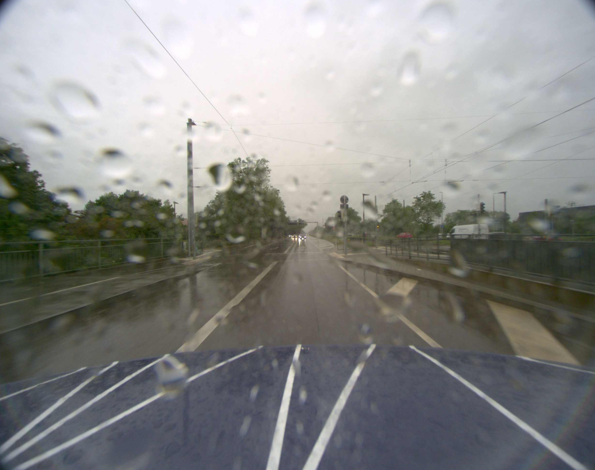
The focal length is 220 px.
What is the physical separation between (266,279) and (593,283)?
7696mm

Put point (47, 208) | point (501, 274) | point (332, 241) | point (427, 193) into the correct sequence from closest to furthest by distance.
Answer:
point (501, 274)
point (47, 208)
point (332, 241)
point (427, 193)

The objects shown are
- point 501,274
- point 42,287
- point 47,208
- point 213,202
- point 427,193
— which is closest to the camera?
point 501,274

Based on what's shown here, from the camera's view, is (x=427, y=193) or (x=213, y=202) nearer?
(x=427, y=193)

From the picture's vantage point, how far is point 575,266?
12.3 ft

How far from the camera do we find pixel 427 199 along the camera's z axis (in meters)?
52.4

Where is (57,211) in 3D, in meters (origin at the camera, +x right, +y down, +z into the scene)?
(-14.94, -1.46, 13.86)

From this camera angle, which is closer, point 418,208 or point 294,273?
point 294,273

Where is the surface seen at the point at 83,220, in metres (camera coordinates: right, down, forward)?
(-10.85, -0.76, 11.26)

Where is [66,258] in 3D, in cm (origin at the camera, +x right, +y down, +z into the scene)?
(-949, 95, 913)

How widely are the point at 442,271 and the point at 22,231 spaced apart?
45.4ft

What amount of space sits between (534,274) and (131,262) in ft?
51.7

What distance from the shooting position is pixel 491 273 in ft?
18.2

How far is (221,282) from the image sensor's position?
26.6 ft

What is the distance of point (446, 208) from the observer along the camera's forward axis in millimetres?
53558

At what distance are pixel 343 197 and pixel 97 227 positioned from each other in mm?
13890

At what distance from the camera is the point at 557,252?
4.07m

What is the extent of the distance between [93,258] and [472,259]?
47.7 feet

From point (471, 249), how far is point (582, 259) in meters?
2.49

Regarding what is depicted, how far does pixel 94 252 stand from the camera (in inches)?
446

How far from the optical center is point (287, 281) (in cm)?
781

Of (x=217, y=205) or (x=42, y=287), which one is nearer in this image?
(x=42, y=287)

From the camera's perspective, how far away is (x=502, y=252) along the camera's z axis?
5240 millimetres
